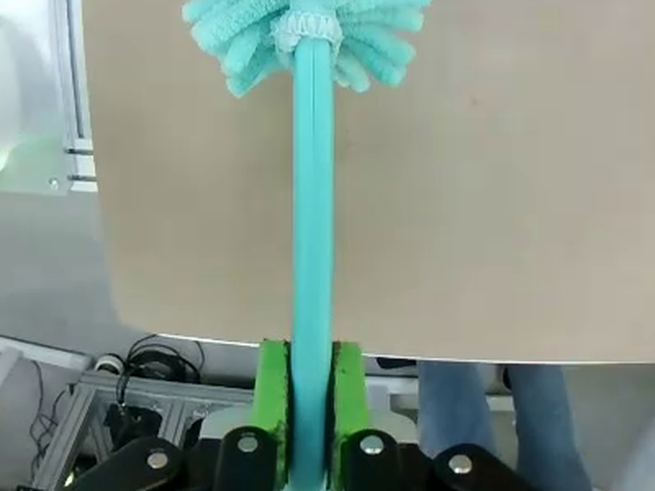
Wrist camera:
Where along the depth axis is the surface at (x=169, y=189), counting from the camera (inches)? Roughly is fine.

~16 inches

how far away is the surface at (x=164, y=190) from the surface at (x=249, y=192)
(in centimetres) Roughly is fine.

~6 centimetres

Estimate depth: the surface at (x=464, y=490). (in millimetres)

~102 millimetres

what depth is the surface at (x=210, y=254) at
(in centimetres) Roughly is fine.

~44 centimetres

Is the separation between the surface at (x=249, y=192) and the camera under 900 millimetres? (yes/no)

yes

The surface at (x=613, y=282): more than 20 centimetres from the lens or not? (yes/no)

yes

